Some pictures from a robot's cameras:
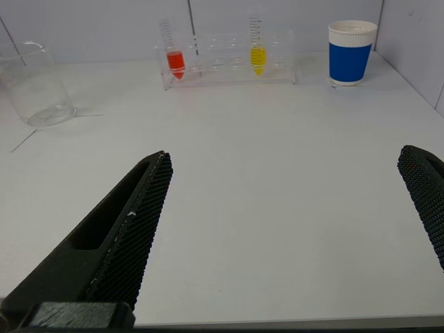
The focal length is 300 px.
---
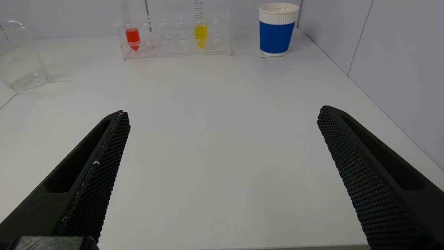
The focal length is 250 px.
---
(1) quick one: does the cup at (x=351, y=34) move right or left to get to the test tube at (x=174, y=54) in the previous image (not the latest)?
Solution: Left.
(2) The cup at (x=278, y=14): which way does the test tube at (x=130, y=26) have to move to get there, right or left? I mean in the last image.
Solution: Right.
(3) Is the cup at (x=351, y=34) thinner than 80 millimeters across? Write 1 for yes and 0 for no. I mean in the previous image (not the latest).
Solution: 1
